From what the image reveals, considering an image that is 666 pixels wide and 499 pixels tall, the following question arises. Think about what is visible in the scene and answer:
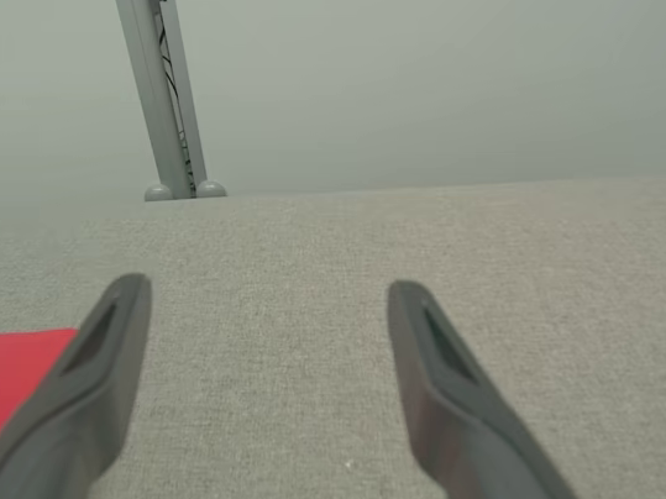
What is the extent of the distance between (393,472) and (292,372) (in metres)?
0.071

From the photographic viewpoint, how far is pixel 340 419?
27.0 centimetres

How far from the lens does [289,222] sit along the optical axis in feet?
1.417

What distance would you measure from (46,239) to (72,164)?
0.364 m

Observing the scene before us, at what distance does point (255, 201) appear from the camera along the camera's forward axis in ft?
1.544

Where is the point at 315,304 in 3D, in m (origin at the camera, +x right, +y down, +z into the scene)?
(-0.010, 0.030, 0.338)

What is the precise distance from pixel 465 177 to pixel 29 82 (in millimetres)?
542

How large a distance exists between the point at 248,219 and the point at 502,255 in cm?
17.6

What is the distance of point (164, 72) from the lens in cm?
70.1

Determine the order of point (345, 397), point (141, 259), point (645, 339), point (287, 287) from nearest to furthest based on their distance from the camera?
point (345, 397), point (645, 339), point (287, 287), point (141, 259)

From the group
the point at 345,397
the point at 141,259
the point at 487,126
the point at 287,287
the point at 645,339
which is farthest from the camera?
the point at 487,126

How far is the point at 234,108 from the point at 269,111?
0.043 metres

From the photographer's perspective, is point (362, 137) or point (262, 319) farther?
point (362, 137)

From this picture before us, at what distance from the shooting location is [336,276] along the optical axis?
0.363 meters

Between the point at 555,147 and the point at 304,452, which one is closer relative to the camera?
the point at 304,452

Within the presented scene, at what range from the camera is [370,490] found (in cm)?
24.2

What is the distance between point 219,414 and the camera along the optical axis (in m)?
0.274

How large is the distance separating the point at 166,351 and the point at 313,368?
0.080 m

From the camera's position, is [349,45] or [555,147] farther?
[555,147]

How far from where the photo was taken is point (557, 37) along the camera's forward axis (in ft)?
2.189

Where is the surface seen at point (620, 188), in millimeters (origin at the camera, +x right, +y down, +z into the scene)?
(210, -45, 464)

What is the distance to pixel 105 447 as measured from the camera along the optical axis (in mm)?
80

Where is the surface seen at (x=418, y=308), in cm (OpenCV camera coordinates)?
(1.4, 0.9, 9.9)
